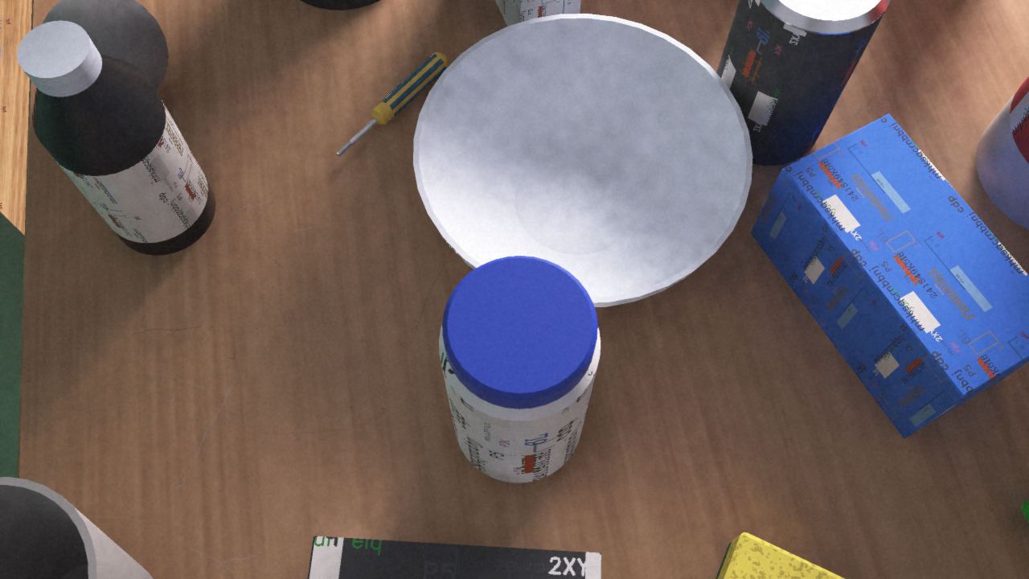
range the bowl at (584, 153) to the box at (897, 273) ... 18.3 cm
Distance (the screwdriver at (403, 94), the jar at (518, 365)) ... 24.9 cm
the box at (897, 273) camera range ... 43.2 cm
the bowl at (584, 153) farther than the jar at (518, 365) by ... 18.7 cm
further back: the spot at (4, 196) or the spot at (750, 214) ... the spot at (4, 196)
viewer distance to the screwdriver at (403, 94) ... 54.1 cm
